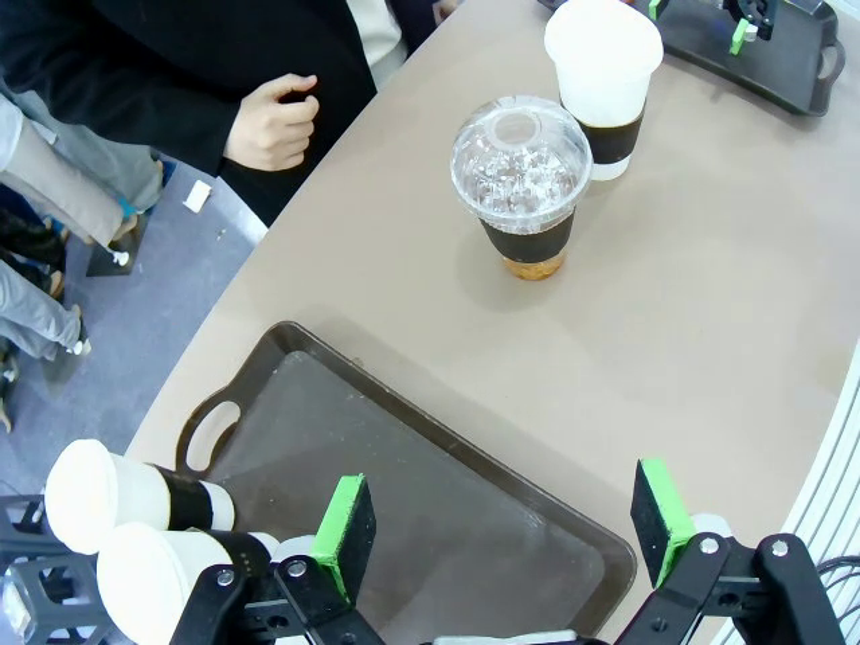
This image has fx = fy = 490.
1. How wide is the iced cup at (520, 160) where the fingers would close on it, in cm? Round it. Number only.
8
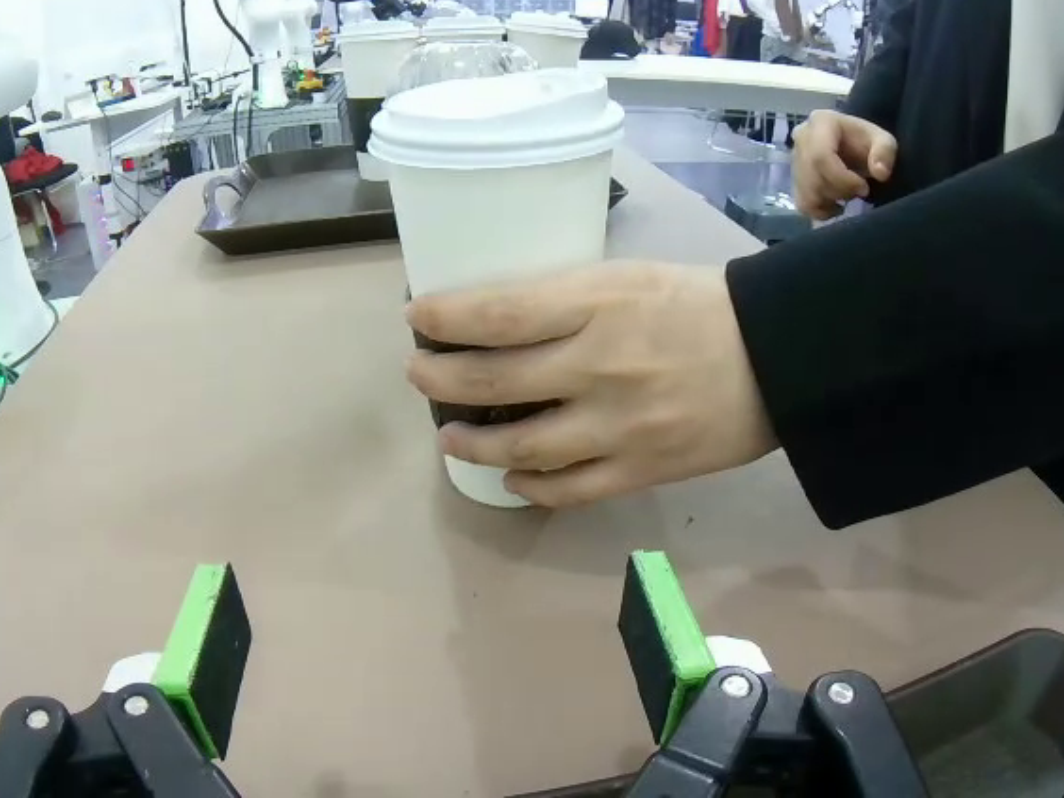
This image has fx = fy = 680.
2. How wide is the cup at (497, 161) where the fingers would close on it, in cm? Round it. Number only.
8
